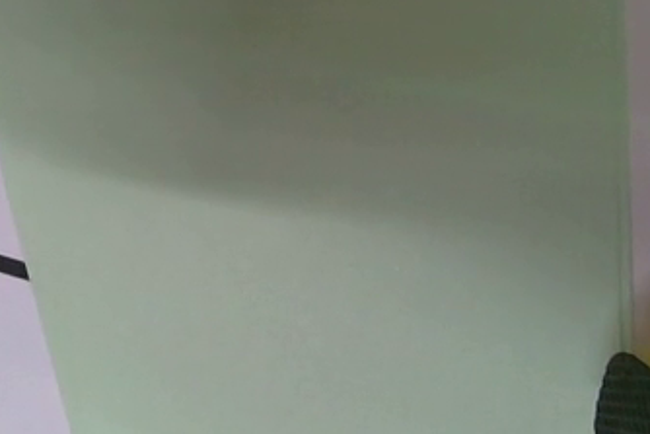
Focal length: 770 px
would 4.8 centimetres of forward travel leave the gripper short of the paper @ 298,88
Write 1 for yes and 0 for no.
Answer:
0
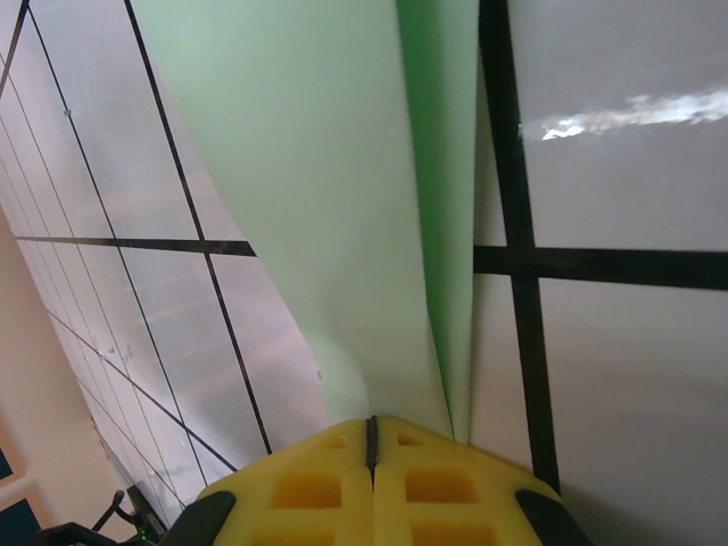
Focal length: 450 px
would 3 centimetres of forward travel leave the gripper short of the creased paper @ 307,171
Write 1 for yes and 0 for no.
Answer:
0
